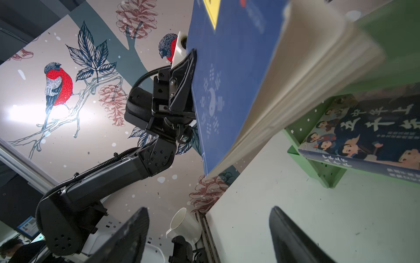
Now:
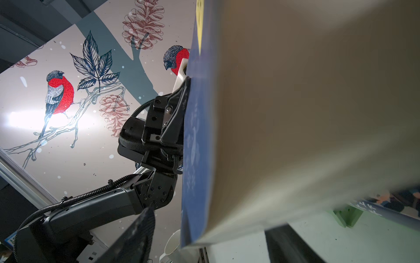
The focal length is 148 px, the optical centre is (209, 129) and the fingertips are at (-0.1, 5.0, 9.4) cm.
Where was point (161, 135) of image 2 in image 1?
[169, 104]
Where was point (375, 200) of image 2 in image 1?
[346, 154]
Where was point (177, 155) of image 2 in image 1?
[181, 123]
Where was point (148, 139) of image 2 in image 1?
[157, 110]
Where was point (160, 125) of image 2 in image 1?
[167, 96]
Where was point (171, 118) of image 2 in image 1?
[179, 87]
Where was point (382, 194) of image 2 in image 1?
[352, 148]
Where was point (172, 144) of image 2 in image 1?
[180, 112]
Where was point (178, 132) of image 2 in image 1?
[185, 101]
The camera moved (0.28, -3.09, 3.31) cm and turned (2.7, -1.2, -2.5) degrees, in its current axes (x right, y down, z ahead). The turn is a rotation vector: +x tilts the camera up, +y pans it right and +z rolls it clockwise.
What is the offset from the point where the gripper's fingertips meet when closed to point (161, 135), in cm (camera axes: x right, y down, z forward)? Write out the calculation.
Match in image 1: (169, 104)
Lens distortion: small, but non-square pixels can throw off triangulation
Estimated depth: about 19.1 cm
Right of the camera = (x - centre x) * depth / focal length = (161 - 209) * 19.1 / 148 = -6.2 cm
Down from the camera = (y - centre y) * depth / focal length = (135 - 129) * 19.1 / 148 = 0.8 cm
Offset = (right, down, depth) - fingertips = (-6.2, 0.8, 19.1) - (-0.1, 5.0, 9.4) = (-6.1, -4.2, 9.7) cm
Between the fingers? no
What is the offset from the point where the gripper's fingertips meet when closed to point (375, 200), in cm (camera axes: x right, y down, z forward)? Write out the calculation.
Match in image 1: (346, 154)
Lens distortion: small, but non-square pixels can throw off triangulation
Estimated depth: about 19.7 cm
Right of the camera: about 22.2 cm
Down from the camera: about 8.9 cm
Offset = (right, down, depth) - fingertips = (22.2, 8.9, 19.7) - (-0.1, 5.0, 9.4) = (22.3, 3.9, 10.3) cm
Between the fingers? no
